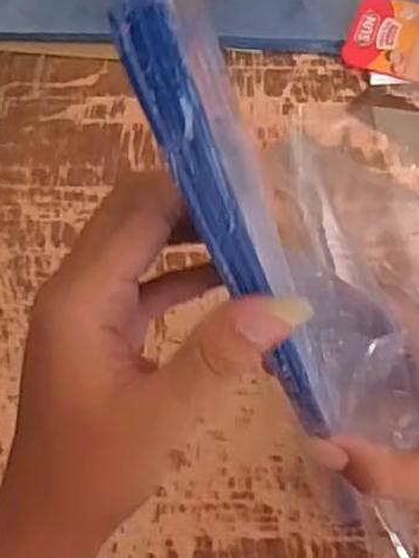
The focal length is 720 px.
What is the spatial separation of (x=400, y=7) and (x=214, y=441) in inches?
18.82

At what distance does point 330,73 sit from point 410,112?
3.46 inches

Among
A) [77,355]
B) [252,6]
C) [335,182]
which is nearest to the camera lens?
[77,355]

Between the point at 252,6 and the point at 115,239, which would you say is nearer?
the point at 115,239

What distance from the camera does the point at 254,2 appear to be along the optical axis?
0.770 m

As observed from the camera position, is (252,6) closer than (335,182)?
No

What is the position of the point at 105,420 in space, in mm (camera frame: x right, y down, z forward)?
(-35, 48, 253)

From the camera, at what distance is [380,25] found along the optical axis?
0.698 m

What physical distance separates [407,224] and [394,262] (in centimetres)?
4.4

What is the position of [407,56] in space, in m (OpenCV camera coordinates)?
(0.191, -0.214, 0.679)

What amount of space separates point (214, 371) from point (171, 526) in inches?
9.72

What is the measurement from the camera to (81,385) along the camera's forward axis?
0.255 meters

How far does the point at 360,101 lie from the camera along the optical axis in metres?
0.672

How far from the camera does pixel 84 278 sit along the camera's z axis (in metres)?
0.255

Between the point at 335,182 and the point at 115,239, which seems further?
the point at 335,182

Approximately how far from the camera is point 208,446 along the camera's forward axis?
48.2 cm

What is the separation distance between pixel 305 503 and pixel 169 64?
1.180 feet

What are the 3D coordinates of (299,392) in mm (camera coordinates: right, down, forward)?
(37, 46, 297)

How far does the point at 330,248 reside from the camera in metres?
0.308

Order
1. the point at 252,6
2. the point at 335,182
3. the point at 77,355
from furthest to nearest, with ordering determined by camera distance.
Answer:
the point at 252,6, the point at 335,182, the point at 77,355

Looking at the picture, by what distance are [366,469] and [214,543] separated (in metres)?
0.159

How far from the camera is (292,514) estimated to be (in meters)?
0.457

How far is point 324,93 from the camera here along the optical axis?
0.678 m
